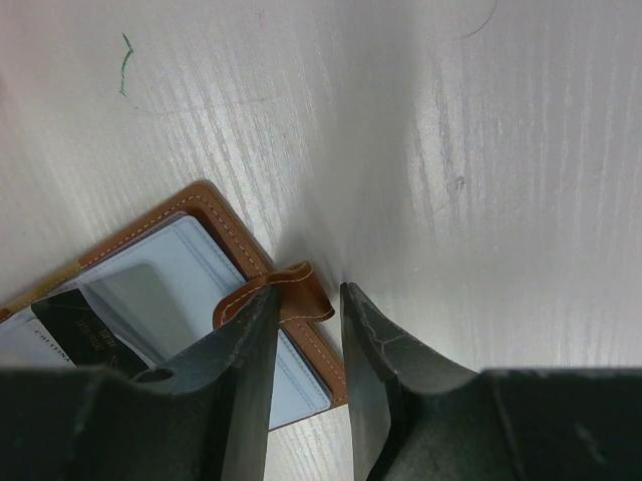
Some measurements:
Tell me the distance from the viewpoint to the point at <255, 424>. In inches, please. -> Roughly 3.5 inches
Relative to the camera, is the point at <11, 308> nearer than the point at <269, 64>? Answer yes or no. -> No
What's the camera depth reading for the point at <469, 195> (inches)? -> Roughly 5.3 inches
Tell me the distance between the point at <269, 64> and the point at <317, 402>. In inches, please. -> Roughly 5.0 inches
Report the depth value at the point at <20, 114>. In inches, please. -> Roughly 5.3 inches
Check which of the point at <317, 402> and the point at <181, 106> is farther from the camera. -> The point at <317, 402>
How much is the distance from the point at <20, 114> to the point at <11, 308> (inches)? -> Roughly 3.2 inches
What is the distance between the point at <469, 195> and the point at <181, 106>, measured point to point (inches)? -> Roughly 3.6 inches
